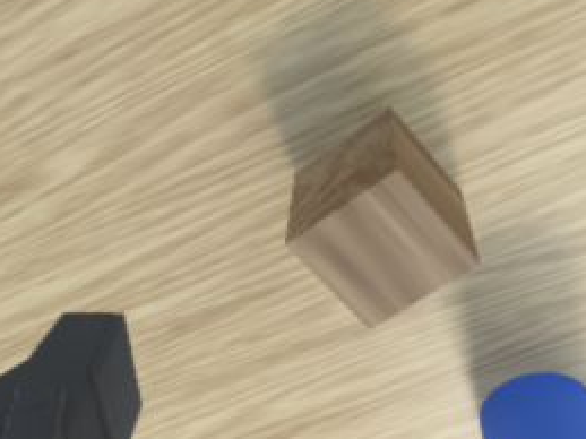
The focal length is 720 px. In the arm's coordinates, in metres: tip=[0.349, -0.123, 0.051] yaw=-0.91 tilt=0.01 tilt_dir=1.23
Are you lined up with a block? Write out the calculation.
Block: pixel (381, 220)
Where the gripper would land: (390, 214)
Offset right in the picture ≈ -0.003 m
Offset up in the picture ≈ -0.002 m
Picture right, in the arm's axes = (cos(yaw), sin(yaw)) = (cos(-0.91), sin(-0.91)) = (0.614, -0.790)
Picture up, in the arm's axes = (-sin(yaw), cos(yaw)) = (0.790, 0.614)
Move = offset right · picture right + offset up · picture up = -0.003 · (0.614, -0.790) + (-0.002) · (0.790, 0.614) = (-0.003, 0.001) m
Target = tip + move = (0.349, -0.123) + (-0.003, 0.001) = (0.346, -0.122) m
Distance to move = √((-0.003)² + 0.001²) = 0.003 m
Lined up (within 0.02 m)? 0.003 < 0.02, so yes
